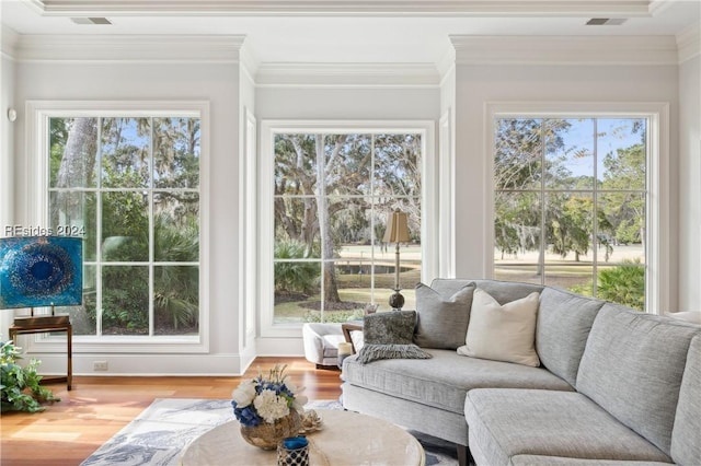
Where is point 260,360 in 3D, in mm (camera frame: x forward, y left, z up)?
(4961, 838, -1183)

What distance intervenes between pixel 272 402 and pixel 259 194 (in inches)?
132

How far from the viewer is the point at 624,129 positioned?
4.55 m

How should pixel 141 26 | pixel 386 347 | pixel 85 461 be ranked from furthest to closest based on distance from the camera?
1. pixel 141 26
2. pixel 386 347
3. pixel 85 461

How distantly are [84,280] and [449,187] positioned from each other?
10.7ft

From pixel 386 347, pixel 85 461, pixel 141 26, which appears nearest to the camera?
pixel 85 461

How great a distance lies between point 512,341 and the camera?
3.17 meters

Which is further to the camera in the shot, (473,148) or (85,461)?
(473,148)

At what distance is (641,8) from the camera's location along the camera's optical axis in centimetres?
385

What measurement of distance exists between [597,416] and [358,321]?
263cm

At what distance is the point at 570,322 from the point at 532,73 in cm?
244

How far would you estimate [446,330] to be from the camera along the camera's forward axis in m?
3.49

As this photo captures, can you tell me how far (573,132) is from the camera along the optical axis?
4594 millimetres

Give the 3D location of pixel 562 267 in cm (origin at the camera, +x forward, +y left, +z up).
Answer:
(461, -182, -30)

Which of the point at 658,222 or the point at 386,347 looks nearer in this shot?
the point at 386,347

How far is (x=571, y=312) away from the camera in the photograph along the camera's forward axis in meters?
2.83

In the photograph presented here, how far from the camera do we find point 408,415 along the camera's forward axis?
3.02 metres

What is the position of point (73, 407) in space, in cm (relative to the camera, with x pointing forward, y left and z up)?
(370, 191, -121)

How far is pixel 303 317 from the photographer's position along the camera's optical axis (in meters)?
5.22

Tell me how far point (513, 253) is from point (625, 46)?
1.92 m

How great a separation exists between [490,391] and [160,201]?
3295 millimetres

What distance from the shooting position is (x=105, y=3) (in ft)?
12.7
